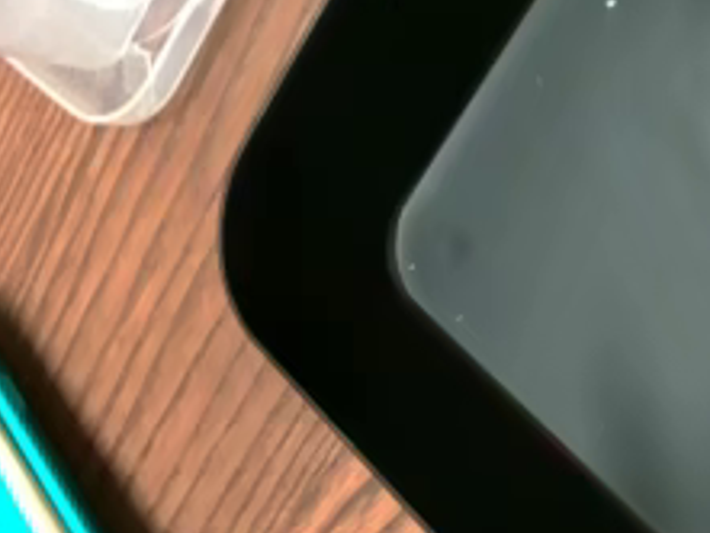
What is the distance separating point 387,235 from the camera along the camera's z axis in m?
0.216

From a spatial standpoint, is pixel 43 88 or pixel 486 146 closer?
pixel 486 146

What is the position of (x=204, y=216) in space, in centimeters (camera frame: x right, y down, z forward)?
(-3.6, -1.2, 25.6)

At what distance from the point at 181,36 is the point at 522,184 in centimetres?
10.1

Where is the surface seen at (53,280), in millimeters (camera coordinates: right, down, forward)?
(-82, 4, 289)

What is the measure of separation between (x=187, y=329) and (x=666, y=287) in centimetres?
12.1

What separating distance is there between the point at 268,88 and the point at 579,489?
118 millimetres

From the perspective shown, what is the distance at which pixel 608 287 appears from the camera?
190mm

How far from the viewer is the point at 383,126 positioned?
200mm

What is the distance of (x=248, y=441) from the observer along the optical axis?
9.56 inches

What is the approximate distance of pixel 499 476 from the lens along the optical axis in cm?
18.2

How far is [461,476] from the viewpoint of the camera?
0.583ft

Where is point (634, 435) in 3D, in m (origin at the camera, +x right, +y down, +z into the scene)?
(0.050, 0.030, 0.185)

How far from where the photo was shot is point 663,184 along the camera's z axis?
0.606ft

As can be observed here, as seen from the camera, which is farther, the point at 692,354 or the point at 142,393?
the point at 142,393

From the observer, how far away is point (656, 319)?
0.184m

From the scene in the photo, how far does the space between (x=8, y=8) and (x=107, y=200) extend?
6.3 cm

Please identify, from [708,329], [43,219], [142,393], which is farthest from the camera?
[43,219]

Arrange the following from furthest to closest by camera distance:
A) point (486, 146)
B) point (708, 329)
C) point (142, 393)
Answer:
point (142, 393), point (486, 146), point (708, 329)

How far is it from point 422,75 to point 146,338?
0.356 feet

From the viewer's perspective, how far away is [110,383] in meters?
0.273

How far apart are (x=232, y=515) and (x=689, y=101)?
0.454 feet

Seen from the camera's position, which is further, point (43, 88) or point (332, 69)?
point (43, 88)
